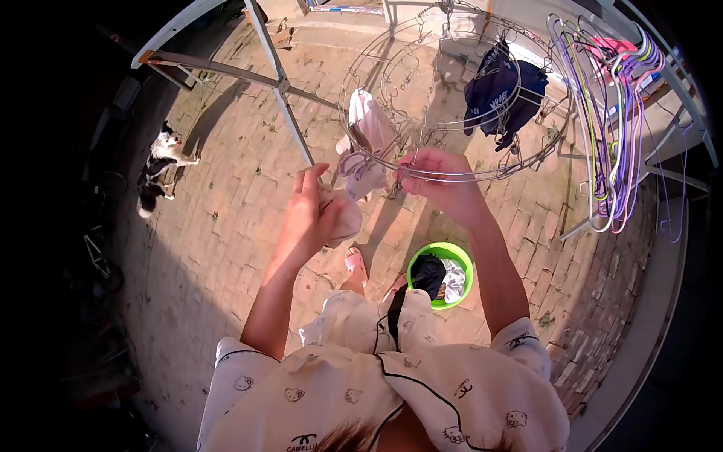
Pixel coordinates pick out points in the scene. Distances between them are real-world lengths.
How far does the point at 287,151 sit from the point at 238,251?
840 mm

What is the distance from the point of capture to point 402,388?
0.615 feet

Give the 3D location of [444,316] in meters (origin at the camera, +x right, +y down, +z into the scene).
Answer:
(0.429, 0.533, 1.242)

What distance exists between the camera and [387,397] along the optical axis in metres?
0.19

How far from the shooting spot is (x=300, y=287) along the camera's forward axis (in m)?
1.39

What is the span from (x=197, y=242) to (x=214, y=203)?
0.38m

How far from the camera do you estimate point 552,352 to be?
3.415ft

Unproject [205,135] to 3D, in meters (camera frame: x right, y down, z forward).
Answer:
(-1.596, -0.865, 1.653)

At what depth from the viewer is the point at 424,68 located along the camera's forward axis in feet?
4.51

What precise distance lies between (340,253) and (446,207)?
119.1 centimetres

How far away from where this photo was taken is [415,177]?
259 mm

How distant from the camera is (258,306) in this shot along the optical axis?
0.27 m

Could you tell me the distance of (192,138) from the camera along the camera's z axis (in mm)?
1675

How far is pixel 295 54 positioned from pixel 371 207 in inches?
62.47

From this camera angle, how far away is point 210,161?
1629 millimetres

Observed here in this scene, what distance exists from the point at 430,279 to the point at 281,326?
1018 mm

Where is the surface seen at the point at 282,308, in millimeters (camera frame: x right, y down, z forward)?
(-120, 112, 281)
